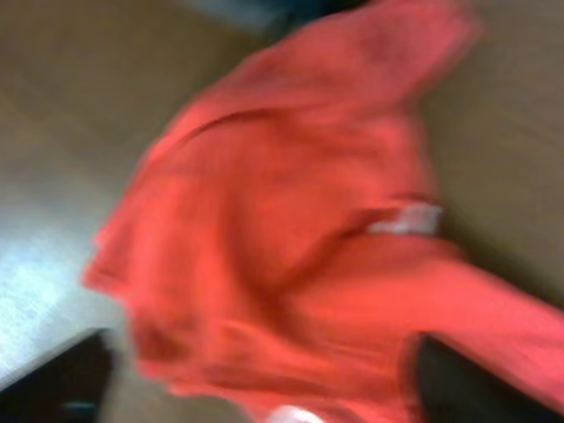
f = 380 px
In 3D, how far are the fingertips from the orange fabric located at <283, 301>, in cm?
Approx. 11.6 centimetres
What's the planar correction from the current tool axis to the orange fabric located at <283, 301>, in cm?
Right 1.2 centimetres, down 6.1 centimetres
